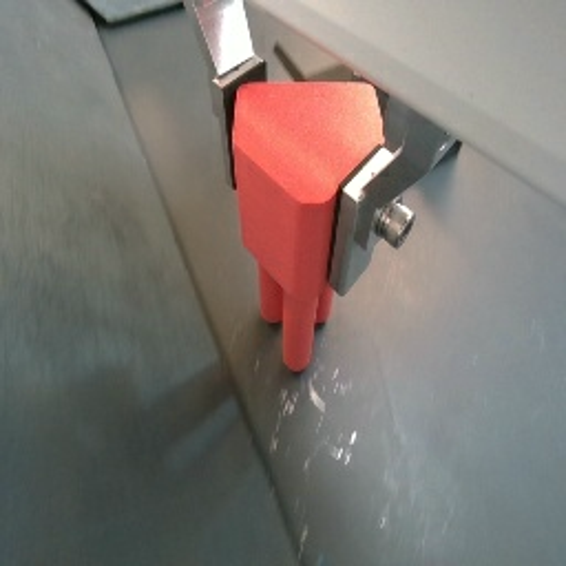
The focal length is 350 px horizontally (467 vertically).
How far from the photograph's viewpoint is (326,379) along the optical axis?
19.1cm

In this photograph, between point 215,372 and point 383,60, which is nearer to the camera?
point 383,60

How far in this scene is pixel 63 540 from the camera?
0.095 m

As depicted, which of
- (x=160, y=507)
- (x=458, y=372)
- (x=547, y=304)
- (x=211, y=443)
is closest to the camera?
(x=160, y=507)

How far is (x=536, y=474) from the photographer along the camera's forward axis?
170 mm

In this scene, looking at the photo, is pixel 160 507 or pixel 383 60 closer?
pixel 383 60

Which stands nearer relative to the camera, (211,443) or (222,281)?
(211,443)

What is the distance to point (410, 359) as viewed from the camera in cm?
19.7

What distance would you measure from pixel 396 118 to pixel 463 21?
35 millimetres

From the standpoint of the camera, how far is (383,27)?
7.0 centimetres

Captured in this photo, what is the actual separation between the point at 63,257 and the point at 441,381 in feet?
0.642

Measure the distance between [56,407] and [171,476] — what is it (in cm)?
4.3

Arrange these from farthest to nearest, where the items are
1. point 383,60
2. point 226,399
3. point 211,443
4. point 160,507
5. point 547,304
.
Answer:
point 547,304 → point 226,399 → point 211,443 → point 160,507 → point 383,60

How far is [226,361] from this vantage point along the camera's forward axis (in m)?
0.195

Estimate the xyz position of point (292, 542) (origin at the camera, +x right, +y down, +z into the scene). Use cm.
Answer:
(0.7, 8.9, 15.6)

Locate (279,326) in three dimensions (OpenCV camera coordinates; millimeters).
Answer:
(2, 19, 199)

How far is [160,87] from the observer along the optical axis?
310 mm

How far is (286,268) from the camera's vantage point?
126 mm

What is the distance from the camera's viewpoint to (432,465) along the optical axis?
0.563 ft

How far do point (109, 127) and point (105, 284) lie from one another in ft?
0.412

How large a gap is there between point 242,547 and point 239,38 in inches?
5.75

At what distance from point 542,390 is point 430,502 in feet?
0.280

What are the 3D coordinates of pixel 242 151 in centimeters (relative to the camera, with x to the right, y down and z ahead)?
(-1.2, -3.3, 11.7)
